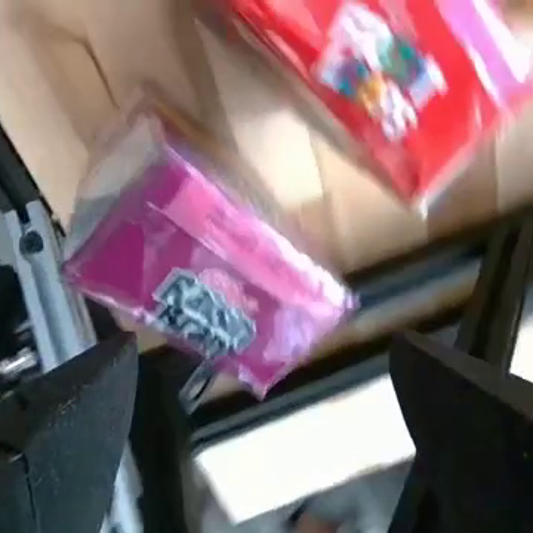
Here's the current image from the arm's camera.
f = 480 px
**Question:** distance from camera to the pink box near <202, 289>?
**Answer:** about 116 mm

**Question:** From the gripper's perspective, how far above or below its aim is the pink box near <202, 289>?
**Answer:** 9 mm up

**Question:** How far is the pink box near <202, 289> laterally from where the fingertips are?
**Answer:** 17 mm left

